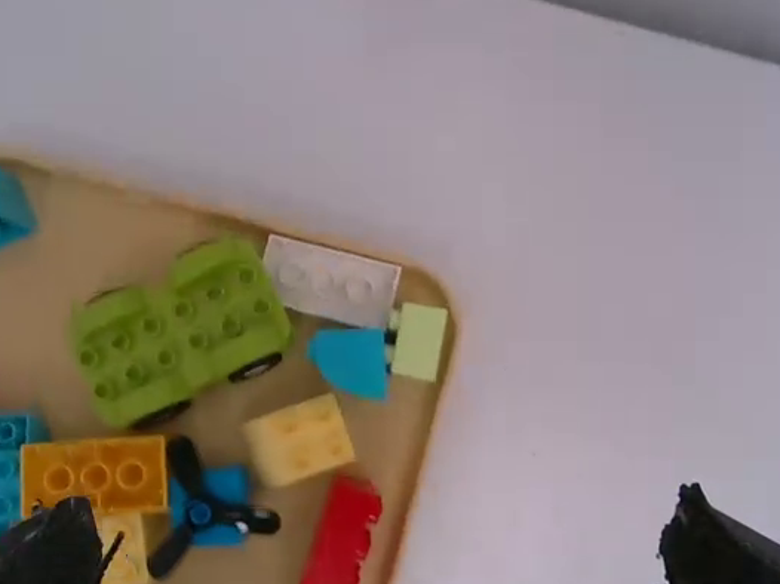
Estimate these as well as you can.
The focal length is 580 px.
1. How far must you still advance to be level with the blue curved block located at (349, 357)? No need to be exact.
About 6 inches, forward only.
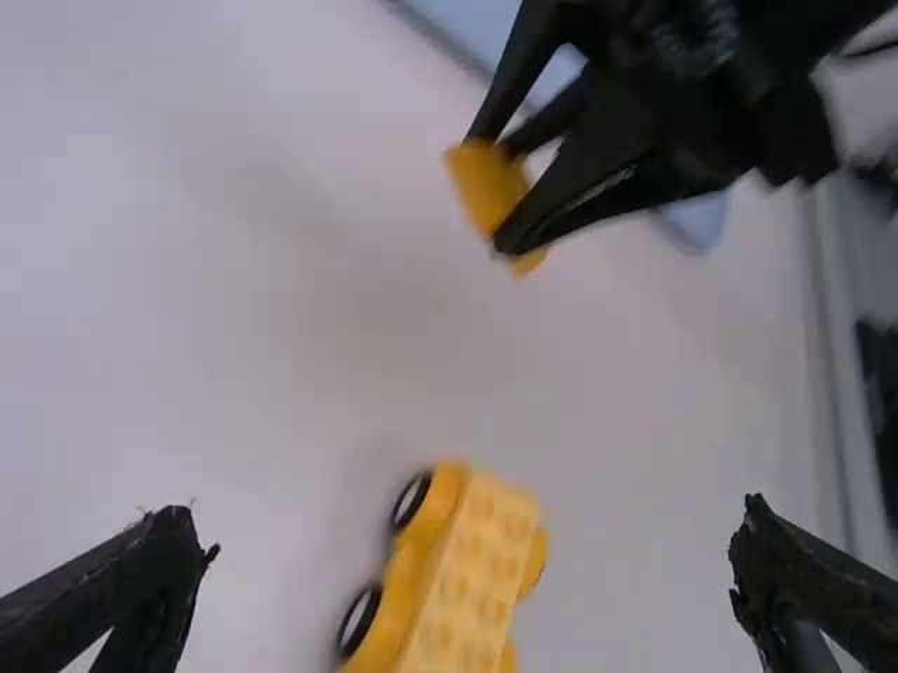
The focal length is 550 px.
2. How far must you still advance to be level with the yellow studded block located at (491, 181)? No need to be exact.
About 5 inches, forward only.
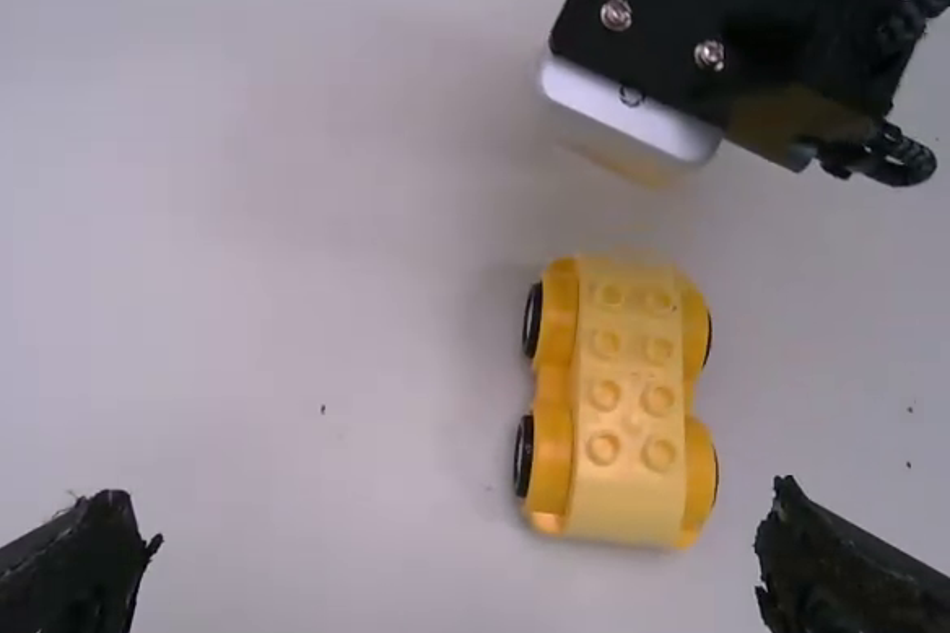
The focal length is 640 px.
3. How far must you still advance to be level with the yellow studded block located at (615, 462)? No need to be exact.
About 3 inches, forward only.
